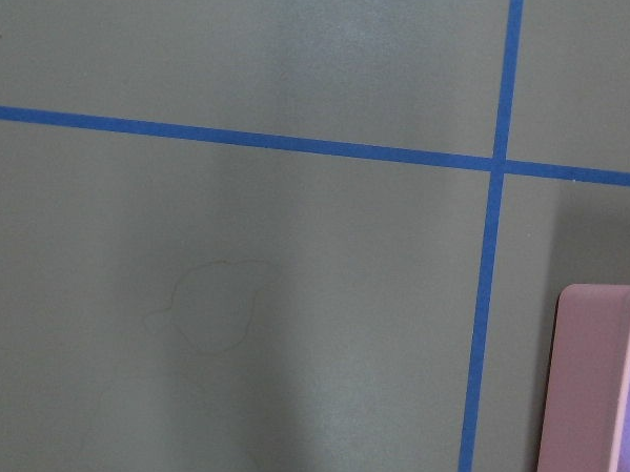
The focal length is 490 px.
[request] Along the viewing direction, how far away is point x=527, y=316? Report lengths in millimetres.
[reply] About 358 millimetres.
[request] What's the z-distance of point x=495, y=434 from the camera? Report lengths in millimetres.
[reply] That's 358 millimetres.
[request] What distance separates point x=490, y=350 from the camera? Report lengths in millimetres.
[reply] 358 millimetres, roughly.
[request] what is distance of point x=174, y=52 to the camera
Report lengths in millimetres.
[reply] Maybe 362 millimetres.
